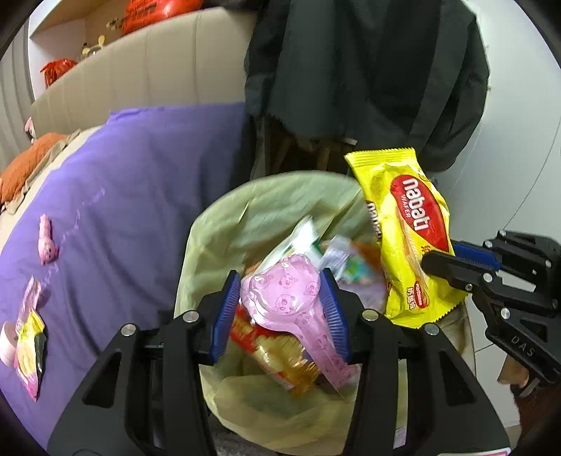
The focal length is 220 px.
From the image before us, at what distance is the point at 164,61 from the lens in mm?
467

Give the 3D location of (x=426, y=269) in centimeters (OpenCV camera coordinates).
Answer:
(9.3, 2.9, 11.0)

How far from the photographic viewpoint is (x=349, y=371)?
3.68 inches

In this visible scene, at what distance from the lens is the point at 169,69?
0.489 meters

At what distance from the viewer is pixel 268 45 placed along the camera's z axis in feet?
1.251

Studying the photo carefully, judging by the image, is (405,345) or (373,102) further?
(373,102)

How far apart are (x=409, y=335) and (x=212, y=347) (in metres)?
0.076

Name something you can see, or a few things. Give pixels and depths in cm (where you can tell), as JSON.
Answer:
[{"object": "pink-and-yellow packet", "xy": [30, 337]}, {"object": "purple bedspread", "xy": [140, 175], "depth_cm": 30.4}, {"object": "red-and-gold snack packet", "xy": [270, 351], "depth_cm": 10.7}, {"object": "dark jacket", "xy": [368, 63], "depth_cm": 32.4}]

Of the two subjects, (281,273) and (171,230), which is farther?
(171,230)

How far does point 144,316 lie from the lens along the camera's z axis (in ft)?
0.548

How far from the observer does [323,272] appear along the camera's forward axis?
0.113 metres

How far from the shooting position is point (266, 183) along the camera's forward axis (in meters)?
0.206

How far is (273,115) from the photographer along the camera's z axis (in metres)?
0.502

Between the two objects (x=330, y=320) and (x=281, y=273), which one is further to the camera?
(x=281, y=273)

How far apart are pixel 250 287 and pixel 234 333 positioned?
3.2 cm

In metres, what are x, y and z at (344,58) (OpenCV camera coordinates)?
(0.143, -0.355, 0.344)

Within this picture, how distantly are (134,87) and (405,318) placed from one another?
0.898m

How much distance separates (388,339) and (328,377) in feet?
0.178
